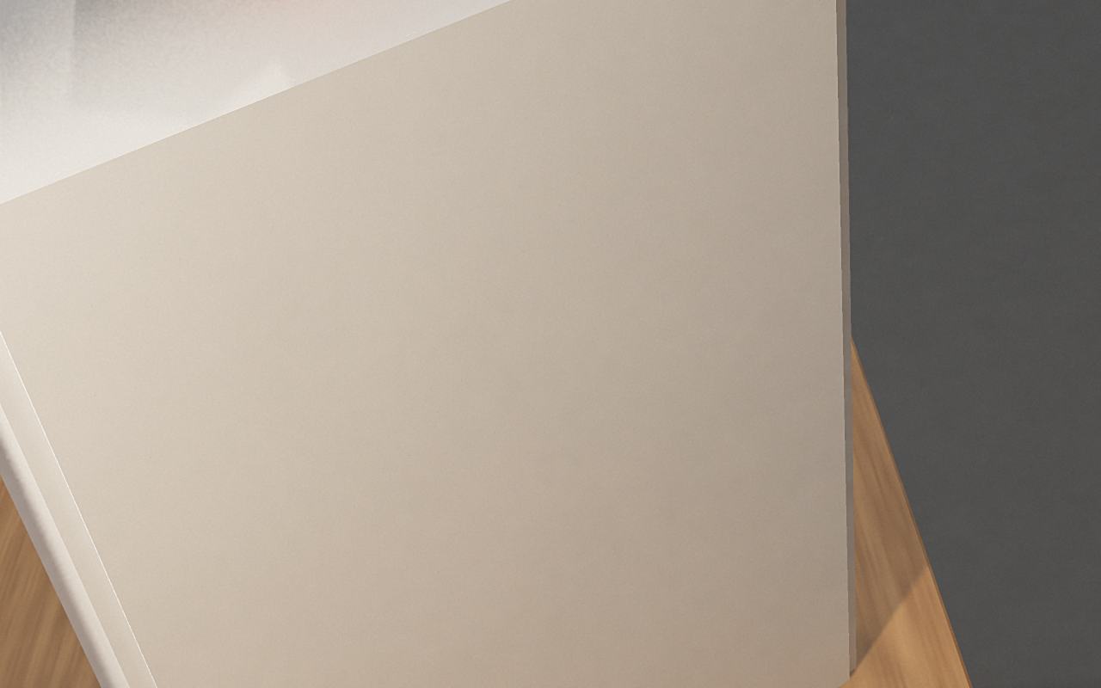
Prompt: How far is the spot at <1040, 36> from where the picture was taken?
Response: 276.7 centimeters

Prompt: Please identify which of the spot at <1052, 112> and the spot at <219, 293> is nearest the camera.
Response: the spot at <219, 293>

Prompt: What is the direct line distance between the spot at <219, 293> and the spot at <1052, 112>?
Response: 232.8 centimeters

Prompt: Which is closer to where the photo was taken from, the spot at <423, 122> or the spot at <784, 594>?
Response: the spot at <423, 122>

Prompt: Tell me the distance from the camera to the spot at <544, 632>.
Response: 61.9 centimeters

